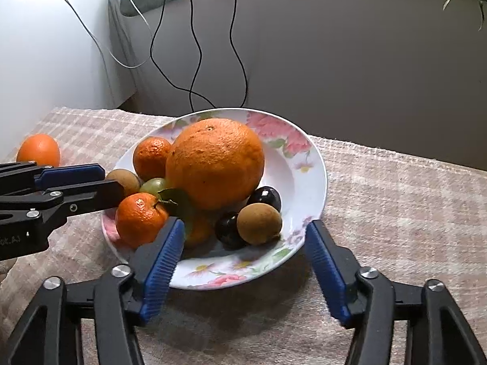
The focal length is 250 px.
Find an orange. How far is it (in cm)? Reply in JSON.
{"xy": [217, 159], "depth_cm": 15.3}
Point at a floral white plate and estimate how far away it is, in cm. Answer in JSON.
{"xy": [295, 168], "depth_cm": 19.2}
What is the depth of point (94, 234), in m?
0.19
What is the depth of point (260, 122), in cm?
23.1
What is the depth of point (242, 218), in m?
0.15
